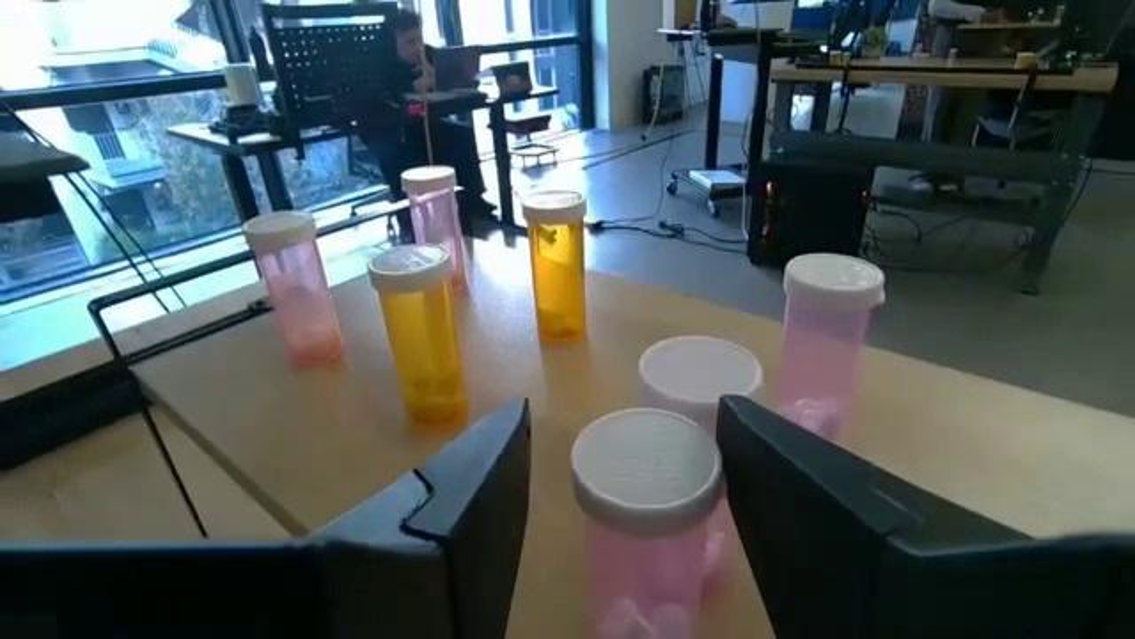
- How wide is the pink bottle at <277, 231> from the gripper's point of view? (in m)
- 0.022 m
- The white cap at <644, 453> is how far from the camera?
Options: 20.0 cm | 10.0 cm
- 10.0 cm
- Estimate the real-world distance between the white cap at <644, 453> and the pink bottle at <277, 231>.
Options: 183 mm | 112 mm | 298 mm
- 183 mm
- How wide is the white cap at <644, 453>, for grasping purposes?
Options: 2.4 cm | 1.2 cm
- 2.4 cm
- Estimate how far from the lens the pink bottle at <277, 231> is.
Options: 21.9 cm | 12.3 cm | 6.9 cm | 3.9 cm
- 21.9 cm
